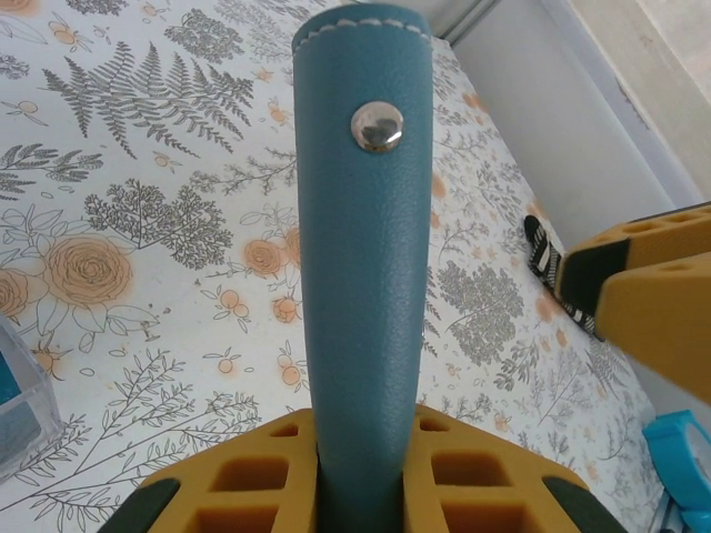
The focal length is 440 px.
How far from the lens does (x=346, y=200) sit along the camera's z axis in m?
0.056

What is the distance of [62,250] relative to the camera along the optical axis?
0.224 meters

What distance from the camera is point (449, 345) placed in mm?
382

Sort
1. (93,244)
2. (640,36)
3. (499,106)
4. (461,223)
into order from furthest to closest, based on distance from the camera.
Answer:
(499,106)
(640,36)
(461,223)
(93,244)

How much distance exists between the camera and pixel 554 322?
1.717 ft

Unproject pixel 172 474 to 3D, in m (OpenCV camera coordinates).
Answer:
(-0.027, 0.031, 0.065)

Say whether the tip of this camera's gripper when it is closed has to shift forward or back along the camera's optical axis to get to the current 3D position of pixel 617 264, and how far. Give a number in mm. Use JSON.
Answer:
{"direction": "forward", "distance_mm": 35}

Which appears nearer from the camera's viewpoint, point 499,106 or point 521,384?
point 521,384

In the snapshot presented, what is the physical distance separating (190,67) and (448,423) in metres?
0.346

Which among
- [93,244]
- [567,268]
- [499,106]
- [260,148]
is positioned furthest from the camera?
[499,106]

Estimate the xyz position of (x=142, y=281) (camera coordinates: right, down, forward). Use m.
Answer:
(-0.116, 0.008, 0.243)

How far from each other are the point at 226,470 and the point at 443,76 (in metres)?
0.682

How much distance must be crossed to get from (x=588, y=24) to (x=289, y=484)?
82.6 cm

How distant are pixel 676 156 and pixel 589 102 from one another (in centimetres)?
14.9

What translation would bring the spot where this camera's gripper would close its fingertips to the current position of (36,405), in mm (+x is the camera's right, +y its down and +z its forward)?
(-127, 20, 78)

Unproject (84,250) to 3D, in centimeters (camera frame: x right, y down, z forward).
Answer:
(-14.2, -0.9, 23.1)

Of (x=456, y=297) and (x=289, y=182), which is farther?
(x=456, y=297)

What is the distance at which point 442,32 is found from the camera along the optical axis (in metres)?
0.755

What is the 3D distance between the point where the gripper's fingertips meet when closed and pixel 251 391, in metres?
0.175

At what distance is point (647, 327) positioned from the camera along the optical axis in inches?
3.78

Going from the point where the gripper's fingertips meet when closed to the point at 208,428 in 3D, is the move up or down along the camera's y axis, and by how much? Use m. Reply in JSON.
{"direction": "down", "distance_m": 0.051}

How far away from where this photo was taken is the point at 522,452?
0.069 metres

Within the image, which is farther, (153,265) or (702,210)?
(153,265)

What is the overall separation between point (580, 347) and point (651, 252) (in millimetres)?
466

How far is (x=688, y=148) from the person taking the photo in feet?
2.014

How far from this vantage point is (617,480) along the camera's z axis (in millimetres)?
457

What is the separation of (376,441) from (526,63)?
82.5cm
